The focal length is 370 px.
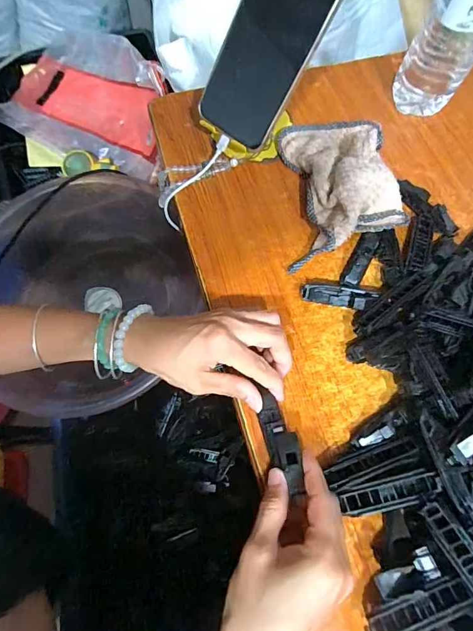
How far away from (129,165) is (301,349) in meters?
0.621

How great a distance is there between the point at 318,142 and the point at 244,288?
0.191 metres

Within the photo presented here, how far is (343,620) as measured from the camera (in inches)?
10.84

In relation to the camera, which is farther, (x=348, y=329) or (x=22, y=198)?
(x=22, y=198)

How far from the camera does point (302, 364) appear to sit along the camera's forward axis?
0.332 metres

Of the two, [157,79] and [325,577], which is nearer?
[325,577]

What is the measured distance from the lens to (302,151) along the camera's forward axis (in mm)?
398

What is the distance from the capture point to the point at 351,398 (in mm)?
325

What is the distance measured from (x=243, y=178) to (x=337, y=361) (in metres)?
0.215

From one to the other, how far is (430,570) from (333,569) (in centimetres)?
9.2

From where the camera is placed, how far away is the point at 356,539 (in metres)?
0.292

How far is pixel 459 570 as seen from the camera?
25.5cm

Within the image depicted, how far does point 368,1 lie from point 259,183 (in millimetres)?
488

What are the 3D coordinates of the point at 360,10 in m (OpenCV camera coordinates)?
(0.212, -0.525, 0.600)

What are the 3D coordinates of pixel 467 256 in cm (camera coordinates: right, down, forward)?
(22.2, -5.8, 35.4)

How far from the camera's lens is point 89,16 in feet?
2.752

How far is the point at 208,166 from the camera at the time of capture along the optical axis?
1.257 ft

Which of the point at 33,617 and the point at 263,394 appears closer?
the point at 263,394

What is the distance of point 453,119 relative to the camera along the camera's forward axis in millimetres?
442

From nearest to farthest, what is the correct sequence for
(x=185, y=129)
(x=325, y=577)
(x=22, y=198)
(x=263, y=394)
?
(x=325, y=577) < (x=263, y=394) < (x=185, y=129) < (x=22, y=198)

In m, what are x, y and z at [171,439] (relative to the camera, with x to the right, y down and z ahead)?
(-0.106, 0.198, 0.620)

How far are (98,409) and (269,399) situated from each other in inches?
11.07

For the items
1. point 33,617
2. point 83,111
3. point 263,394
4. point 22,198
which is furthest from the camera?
point 83,111
